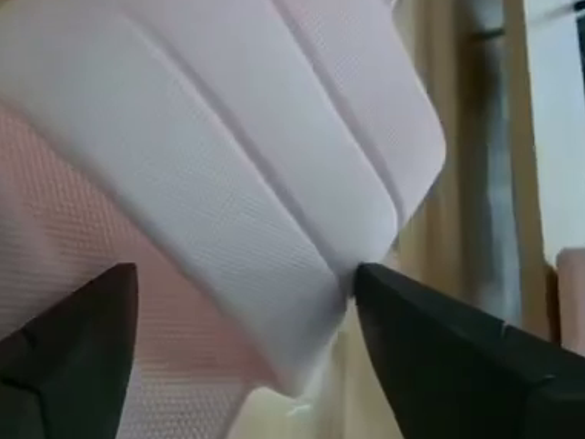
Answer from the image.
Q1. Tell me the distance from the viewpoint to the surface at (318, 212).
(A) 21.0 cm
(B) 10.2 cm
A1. (B)

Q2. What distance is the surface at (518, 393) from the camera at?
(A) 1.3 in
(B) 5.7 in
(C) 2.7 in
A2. (C)

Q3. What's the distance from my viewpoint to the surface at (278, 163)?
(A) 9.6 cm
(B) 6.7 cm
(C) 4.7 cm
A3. (A)

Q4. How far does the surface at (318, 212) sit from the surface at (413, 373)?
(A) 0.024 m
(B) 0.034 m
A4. (B)

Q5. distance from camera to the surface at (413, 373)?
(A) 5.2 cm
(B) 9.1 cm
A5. (B)

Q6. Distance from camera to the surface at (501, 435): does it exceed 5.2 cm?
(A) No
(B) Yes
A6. (B)

